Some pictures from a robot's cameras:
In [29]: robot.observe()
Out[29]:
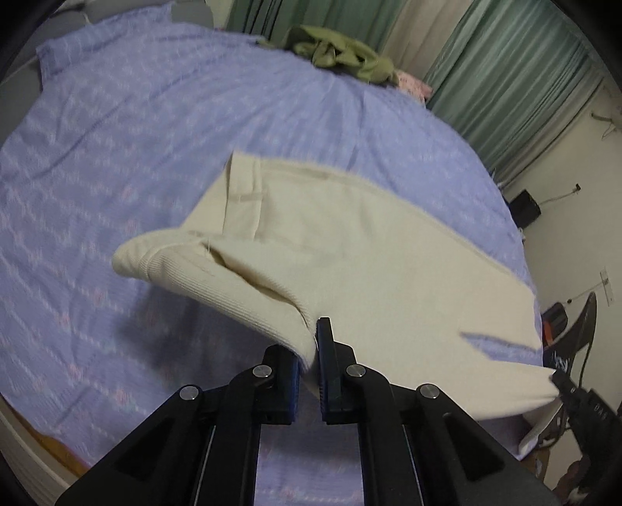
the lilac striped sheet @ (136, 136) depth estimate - 31.7 cm
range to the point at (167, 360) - 20.9 cm
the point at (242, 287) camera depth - 11.4 cm
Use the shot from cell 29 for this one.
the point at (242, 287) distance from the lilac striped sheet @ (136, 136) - 43.7 cm
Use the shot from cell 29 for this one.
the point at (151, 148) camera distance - 31.8 cm
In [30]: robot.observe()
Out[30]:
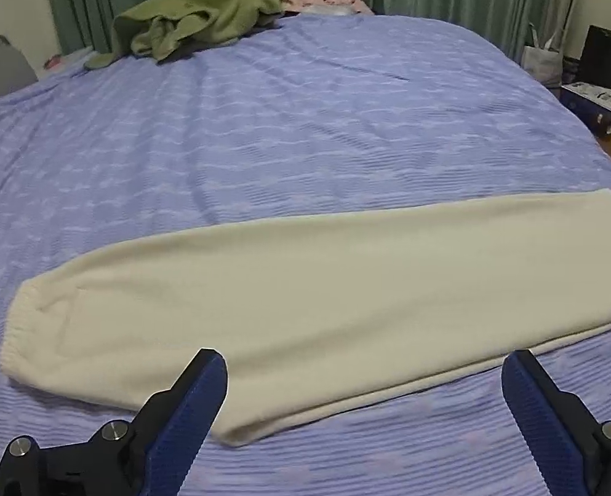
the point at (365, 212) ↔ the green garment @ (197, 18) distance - 96.5 cm
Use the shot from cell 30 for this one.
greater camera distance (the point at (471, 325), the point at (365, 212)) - the point at (365, 212)
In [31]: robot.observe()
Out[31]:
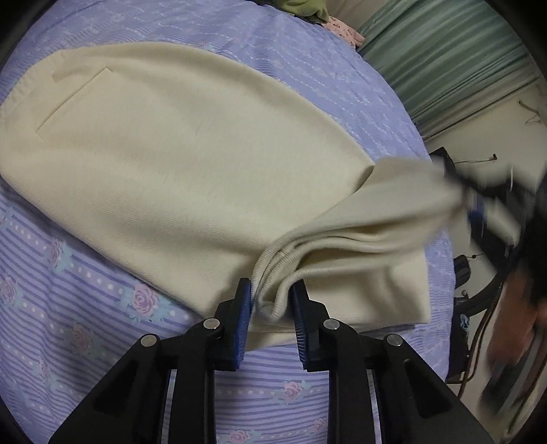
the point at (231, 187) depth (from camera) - 15.6 cm
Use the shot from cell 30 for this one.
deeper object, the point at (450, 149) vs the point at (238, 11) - the point at (238, 11)
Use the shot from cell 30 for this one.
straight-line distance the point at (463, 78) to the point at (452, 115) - 24.0 cm
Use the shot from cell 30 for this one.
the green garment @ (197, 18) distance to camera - 101.9 cm
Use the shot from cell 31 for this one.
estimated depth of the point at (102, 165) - 10.3 cm
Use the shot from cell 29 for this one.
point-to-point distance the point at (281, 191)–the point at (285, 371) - 29.8 cm
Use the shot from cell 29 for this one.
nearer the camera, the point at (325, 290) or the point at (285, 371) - the point at (285, 371)
